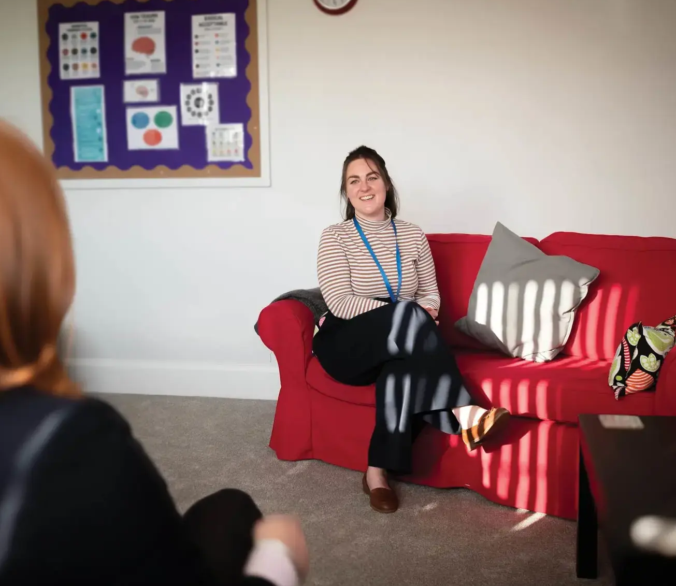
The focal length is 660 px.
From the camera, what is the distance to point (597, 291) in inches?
93.4

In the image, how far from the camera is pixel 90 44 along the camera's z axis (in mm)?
3390

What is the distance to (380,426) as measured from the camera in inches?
85.6

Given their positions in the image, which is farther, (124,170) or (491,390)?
(124,170)

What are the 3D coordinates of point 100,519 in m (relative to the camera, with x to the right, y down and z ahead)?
(-0.20, 0.19, 0.57)

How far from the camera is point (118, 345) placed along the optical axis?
3.61 m

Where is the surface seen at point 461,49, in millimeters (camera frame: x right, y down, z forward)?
(583, -1151, 3113)

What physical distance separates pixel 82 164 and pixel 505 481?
2660mm

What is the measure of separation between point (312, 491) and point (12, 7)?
293cm

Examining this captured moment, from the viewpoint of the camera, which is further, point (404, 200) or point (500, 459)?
point (404, 200)

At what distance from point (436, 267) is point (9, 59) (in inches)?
99.5

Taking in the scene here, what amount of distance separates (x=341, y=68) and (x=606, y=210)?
143 centimetres

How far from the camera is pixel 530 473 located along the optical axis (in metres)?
2.07

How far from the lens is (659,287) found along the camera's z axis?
7.52 ft

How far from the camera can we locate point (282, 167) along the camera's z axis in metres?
3.34

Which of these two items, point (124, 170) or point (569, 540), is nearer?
point (569, 540)

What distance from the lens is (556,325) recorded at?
2.33m

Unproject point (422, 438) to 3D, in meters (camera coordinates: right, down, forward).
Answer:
(0.29, 0.50, 2.25)

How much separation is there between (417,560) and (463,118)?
6.88 feet

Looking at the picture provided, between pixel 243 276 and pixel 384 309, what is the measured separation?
4.49ft

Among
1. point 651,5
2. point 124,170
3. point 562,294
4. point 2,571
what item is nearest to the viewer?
point 2,571

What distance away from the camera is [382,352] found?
2194 mm

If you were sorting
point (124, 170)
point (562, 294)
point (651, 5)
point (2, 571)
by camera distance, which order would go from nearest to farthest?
point (2, 571), point (562, 294), point (651, 5), point (124, 170)
